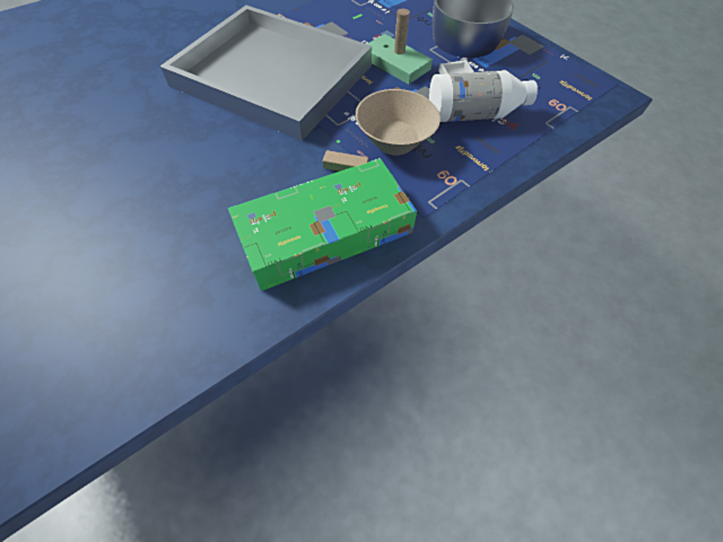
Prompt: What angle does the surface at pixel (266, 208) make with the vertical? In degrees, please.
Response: 90

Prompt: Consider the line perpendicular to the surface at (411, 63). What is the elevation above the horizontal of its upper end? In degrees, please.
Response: 89

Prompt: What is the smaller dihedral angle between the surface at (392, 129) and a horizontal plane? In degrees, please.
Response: 0

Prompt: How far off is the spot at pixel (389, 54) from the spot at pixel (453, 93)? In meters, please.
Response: 0.162

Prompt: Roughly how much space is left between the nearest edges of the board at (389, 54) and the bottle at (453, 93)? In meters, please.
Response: 0.053

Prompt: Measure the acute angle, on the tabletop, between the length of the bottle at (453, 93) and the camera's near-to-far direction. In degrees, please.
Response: 82

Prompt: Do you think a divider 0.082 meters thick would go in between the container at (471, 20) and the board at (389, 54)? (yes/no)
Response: No.

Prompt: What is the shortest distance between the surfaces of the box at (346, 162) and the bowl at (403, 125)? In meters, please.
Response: 0.019

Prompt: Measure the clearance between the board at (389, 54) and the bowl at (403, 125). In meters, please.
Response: 0.078

